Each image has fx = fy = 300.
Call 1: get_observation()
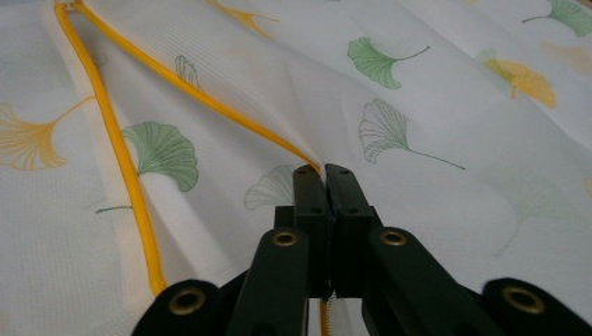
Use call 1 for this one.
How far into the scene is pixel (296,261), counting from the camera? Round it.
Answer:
6 cm
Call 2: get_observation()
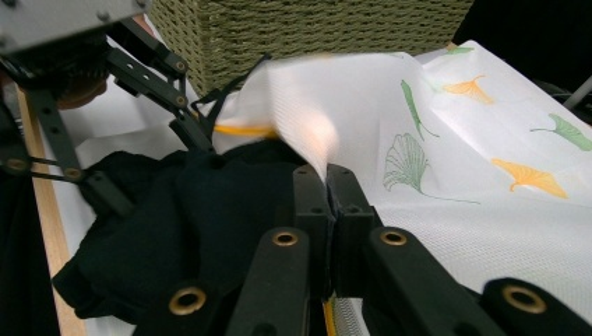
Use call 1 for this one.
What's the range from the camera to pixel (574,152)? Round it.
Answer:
20 cm
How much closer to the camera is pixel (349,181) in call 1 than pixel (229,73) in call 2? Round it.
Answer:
19 cm
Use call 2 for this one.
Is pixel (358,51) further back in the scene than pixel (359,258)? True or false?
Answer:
true
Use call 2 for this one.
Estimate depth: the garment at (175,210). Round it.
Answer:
17 cm
